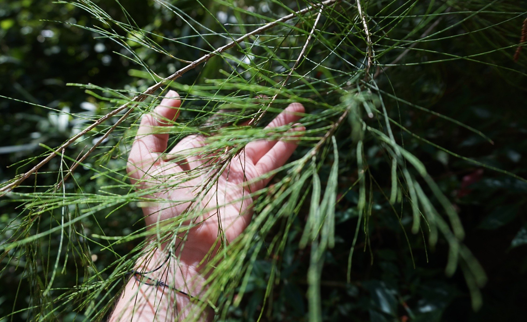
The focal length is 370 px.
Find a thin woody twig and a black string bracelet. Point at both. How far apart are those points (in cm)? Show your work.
Thin woody twig: pixel (290, 72), depth ≈ 27.7 cm
Black string bracelet: pixel (165, 284), depth ≈ 26.1 cm
Gap across the image ≈ 17.6 cm
Depth gap = 27.7 − 26.1 = 1.6 cm
Distance = √(gap across the image² + depth gap²) = √(17.6² + 1.6²) = 17.7 cm
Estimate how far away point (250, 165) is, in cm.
39.4
